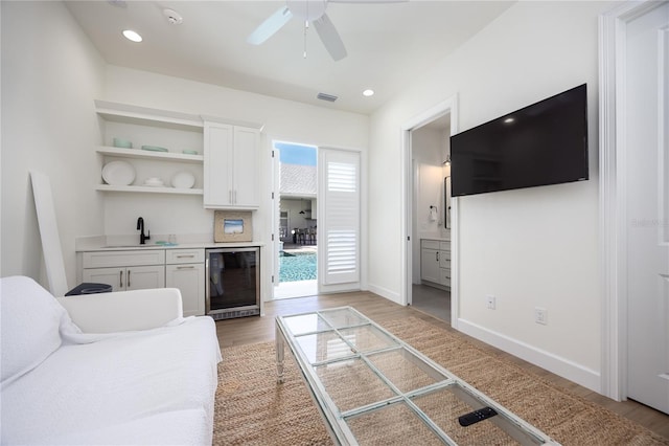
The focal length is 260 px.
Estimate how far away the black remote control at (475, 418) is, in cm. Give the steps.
Opposite edges: (458, 423), (494, 409)
Real size across the view ≈ 13.5 cm
Size in the image = sqrt((494 - 458)^2 + (423 - 409)^2) = 39 px
Distance = focal length * real size / size in the image = 260 * 13.5 / 39 = 90.0 cm
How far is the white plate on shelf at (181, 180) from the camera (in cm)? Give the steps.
Opposite edges: (171, 180), (195, 180)
Real size across the view ≈ 30.5 cm
Size in the image = 195 - 171 = 24 px
Distance = focal length * real size / size in the image = 260 * 30.5 / 24 = 330.4 cm
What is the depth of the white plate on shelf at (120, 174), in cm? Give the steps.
Opposite edges: (101, 173), (135, 173)
Real size across the view ≈ 39.1 cm
Size in the image = 135 - 101 = 34 px
Distance = focal length * real size / size in the image = 260 * 39.1 / 34 = 299.0 cm
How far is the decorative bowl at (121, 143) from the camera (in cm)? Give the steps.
Opposite edges: (112, 142), (132, 144)
Real size across the view ≈ 22.4 cm
Size in the image = sqrt((132 - 112)^2 + (144 - 142)^2) = 20 px
Distance = focal length * real size / size in the image = 260 * 22.4 / 20 = 291.2 cm
